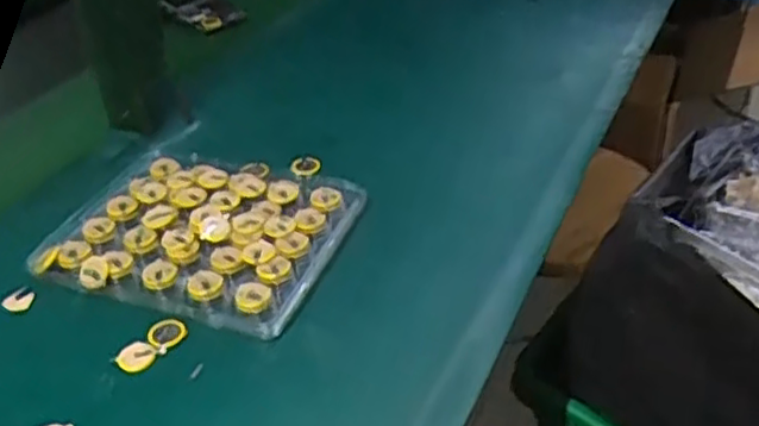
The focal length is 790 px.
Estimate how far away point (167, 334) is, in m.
0.438
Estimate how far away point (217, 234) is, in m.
0.496
